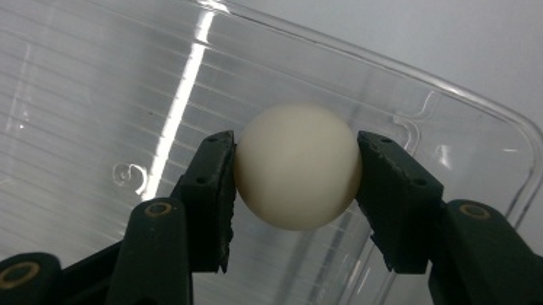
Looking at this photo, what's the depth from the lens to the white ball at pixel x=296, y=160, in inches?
~3.0 in.
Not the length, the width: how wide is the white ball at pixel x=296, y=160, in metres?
~0.033 m.
